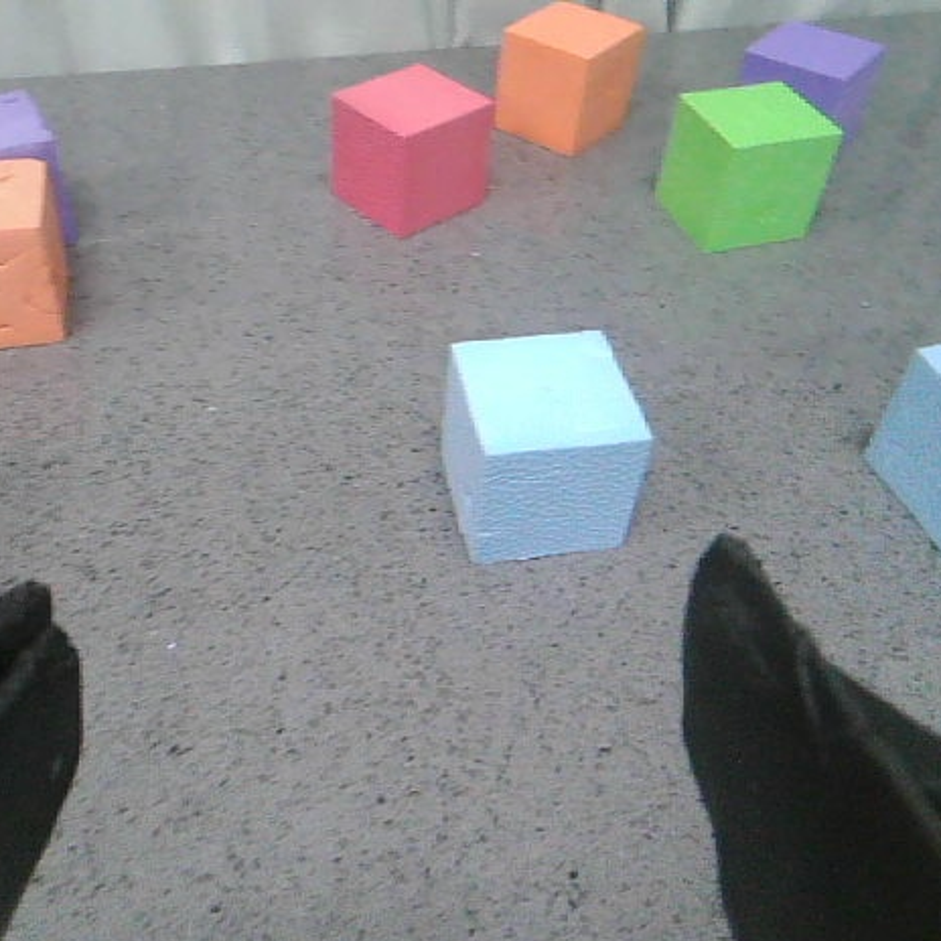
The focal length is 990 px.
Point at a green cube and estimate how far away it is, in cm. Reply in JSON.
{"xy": [753, 151], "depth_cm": 48.6}
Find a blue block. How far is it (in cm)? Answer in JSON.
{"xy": [546, 426], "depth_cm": 34.3}
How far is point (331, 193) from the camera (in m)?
0.563
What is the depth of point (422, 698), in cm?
33.4
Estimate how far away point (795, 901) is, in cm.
8.7
